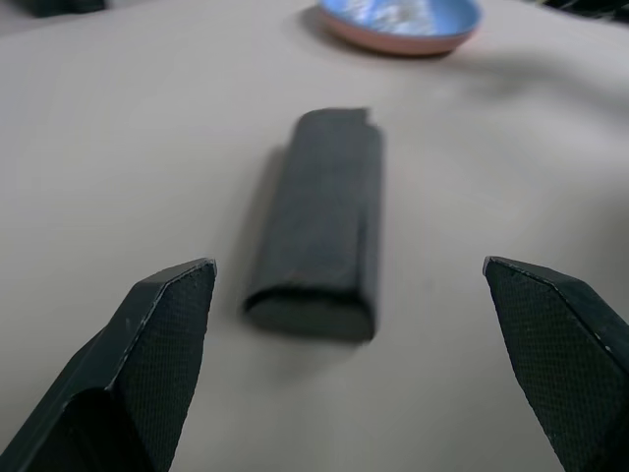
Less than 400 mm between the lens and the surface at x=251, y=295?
Yes
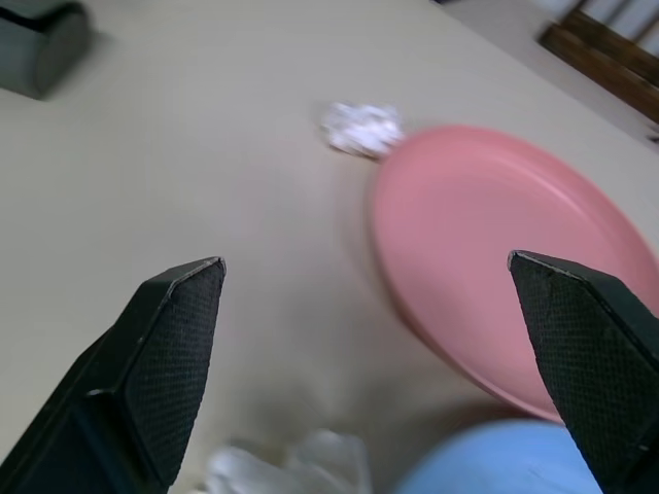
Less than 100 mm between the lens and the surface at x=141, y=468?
Yes
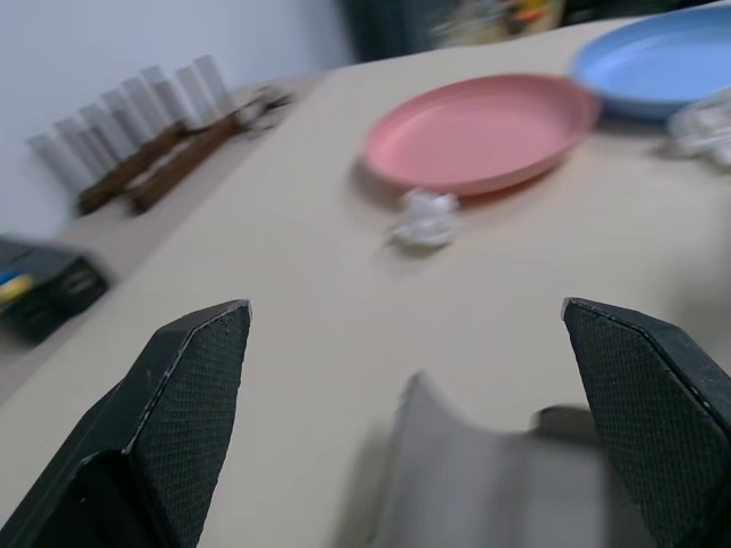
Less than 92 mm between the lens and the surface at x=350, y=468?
No
